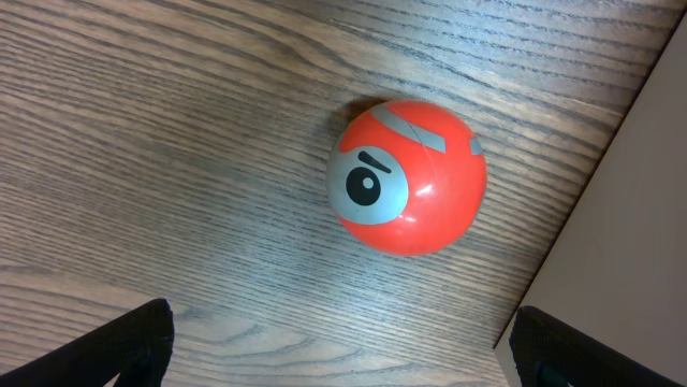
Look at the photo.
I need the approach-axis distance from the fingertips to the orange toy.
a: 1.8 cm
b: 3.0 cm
b
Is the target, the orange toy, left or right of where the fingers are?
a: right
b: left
a
